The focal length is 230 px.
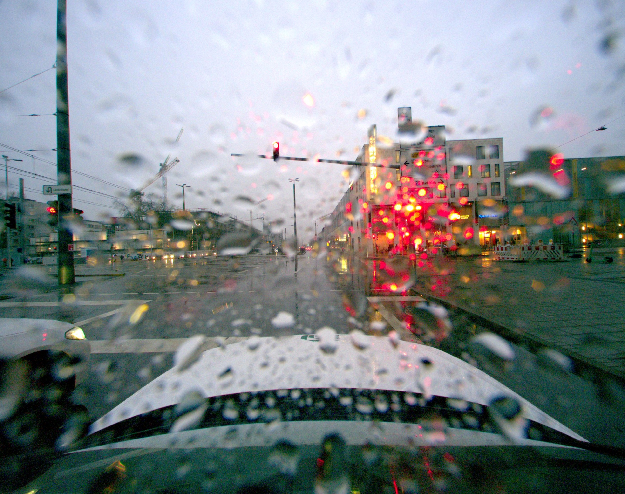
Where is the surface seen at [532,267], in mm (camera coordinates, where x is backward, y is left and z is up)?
(-14922, -13765, -1378)

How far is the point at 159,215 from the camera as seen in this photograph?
76.9 m

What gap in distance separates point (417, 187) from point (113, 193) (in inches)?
556

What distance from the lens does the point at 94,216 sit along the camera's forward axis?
1080cm

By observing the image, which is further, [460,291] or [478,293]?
[460,291]

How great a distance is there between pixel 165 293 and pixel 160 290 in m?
0.69

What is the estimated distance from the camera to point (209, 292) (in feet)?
25.7

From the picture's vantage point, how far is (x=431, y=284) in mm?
8621

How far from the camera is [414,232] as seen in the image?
5375 centimetres

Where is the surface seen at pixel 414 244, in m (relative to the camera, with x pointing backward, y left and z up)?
(-57.06, -23.93, 0.16)

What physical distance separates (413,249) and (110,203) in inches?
2247

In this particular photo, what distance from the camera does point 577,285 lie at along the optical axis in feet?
23.0

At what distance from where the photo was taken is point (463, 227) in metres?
47.7

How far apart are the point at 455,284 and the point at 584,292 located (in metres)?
3.02

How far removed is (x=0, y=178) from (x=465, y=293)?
1694cm

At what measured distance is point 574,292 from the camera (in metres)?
6.14

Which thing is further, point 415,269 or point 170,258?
point 170,258

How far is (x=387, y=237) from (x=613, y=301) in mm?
46956

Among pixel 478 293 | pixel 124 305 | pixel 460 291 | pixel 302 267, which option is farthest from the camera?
pixel 302 267

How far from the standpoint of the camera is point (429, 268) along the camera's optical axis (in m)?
13.9

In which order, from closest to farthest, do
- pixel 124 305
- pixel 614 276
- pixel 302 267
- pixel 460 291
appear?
pixel 124 305 → pixel 460 291 → pixel 614 276 → pixel 302 267

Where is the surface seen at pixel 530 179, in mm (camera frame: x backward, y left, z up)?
(-47305, -43193, 13185)

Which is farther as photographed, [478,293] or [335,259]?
[335,259]
